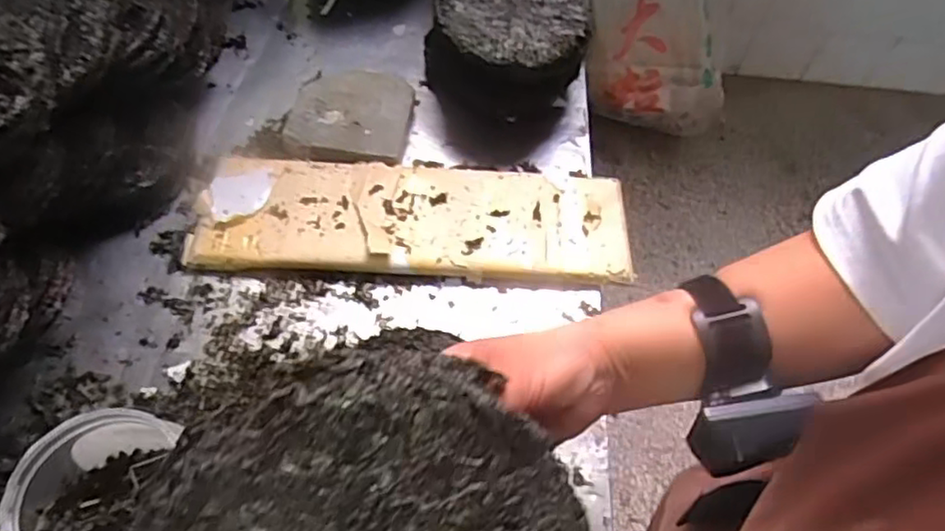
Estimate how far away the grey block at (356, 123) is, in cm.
85.0
